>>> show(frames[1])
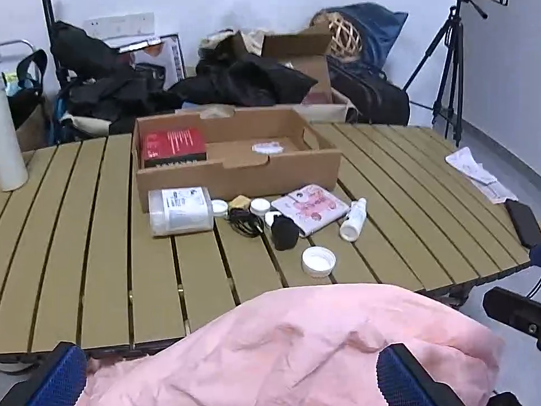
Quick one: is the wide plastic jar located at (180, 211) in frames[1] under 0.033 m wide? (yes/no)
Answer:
No.
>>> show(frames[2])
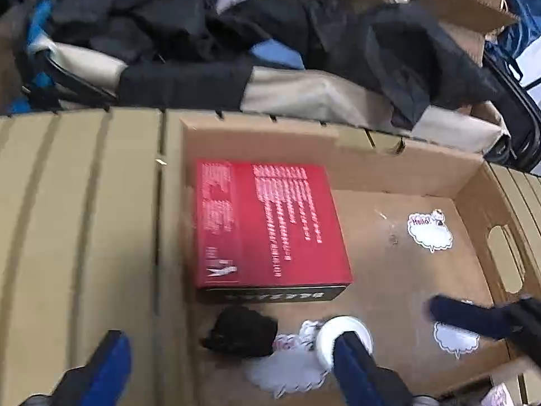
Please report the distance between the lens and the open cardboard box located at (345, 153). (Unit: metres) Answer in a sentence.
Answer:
The range from the camera to the open cardboard box located at (345, 153) is 0.270 m.
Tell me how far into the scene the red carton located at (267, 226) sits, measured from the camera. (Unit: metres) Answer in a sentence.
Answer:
The camera sees the red carton located at (267, 226) at a depth of 0.234 m.
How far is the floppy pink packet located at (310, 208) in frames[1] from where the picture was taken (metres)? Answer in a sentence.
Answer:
Looking through the camera, the floppy pink packet located at (310, 208) in frames[1] is about 0.476 m away.
